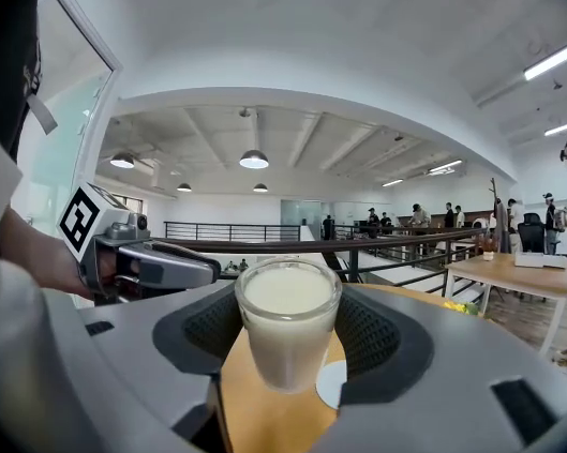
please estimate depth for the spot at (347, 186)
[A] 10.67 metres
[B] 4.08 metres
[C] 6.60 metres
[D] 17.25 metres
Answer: C
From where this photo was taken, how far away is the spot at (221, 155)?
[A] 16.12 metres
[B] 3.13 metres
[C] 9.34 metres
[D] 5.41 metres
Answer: D
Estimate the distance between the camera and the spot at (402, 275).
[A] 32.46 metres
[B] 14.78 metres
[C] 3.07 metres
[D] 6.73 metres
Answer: C
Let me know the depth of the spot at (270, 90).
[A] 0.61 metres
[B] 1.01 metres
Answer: B
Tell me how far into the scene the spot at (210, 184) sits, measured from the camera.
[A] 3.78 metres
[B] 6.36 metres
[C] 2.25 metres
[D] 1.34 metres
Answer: B
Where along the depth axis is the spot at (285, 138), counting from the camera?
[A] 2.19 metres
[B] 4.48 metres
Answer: B
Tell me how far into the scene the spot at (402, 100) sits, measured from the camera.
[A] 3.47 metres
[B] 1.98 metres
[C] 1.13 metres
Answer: C
